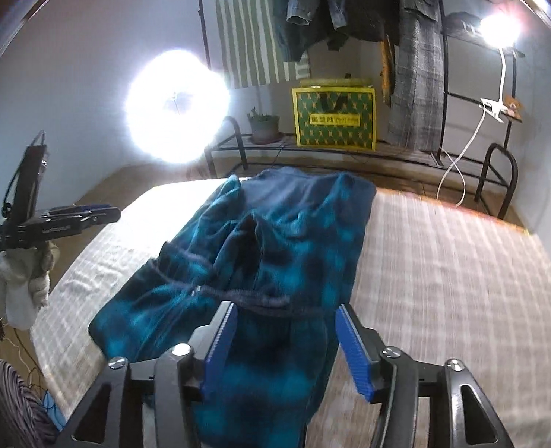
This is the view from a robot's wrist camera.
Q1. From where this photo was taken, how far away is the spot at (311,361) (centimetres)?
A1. 17.0

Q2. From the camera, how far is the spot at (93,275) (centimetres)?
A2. 38.3

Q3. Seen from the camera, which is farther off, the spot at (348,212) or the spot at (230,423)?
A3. spot at (348,212)

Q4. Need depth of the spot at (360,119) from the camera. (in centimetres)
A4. 80.6

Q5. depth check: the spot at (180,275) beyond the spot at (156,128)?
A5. no

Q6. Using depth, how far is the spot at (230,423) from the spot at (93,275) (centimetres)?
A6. 44.6

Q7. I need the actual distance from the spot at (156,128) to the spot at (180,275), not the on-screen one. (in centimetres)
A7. 57.6

